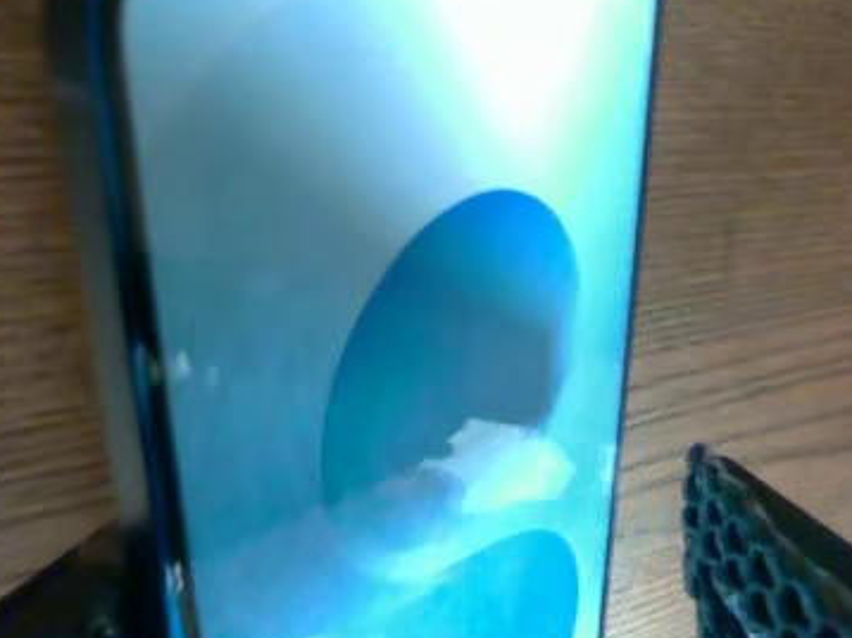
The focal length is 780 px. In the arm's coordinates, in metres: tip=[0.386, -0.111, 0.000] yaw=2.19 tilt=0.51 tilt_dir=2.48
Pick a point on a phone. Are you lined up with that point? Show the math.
Phone: pixel (353, 60)
Going straight down, the gripper lands at: (451, 494)
Error right in the image ≈ -0.012 m
Error up in the image ≈ 0.054 m
Image right, in the arm's axes = (cos(yaw), sin(yaw)) = (cos(2.19), sin(2.19)) = (-0.580, 0.814)
Image up, in the arm's axes = (-sin(yaw), cos(yaw)) = (-0.814, -0.580)
Move = error right * image right + error up * image up = -0.012 * (-0.580, 0.814) + 0.054 * (-0.814, -0.580) = (-0.037, -0.041) m
New position = tip + move = (0.386, -0.111) + (-0.037, -0.041) = (0.349, -0.152) m
Distance to move = sqrt((-0.037)^2 + (-0.041)^2) = 0.055 m
Lined up (within 0.02 m)? 0.055 >= 0.02, so no
